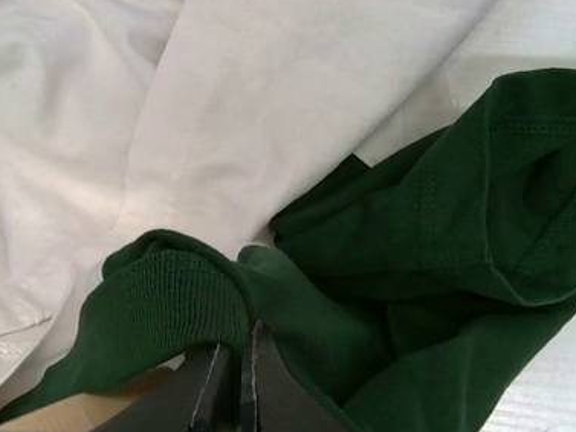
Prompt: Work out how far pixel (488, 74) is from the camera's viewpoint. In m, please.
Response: 0.273 meters.

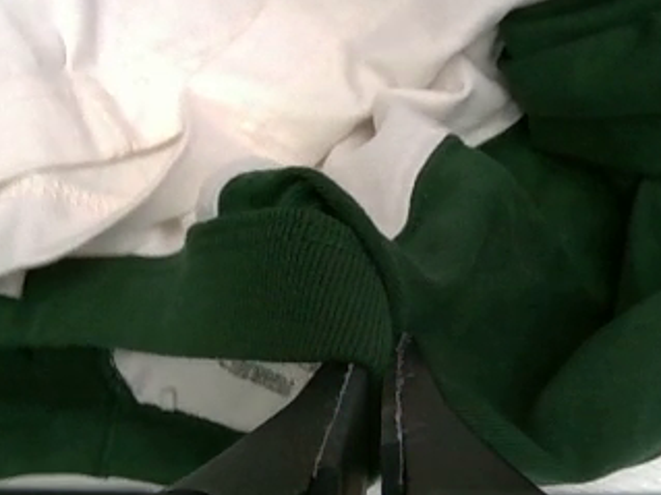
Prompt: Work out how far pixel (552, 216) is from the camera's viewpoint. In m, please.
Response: 0.234 meters.

